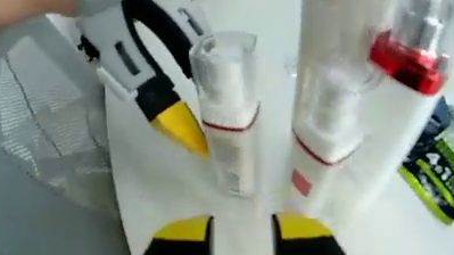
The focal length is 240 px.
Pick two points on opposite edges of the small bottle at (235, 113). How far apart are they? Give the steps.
True size ≈ 2.9 cm
Opposite edges: (201, 115), (257, 113)
Size in the image = √((257 - 201)² + (115 - 113)²) = 56 px
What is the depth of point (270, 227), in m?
0.155
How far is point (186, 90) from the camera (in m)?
0.285
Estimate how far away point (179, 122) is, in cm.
14.5
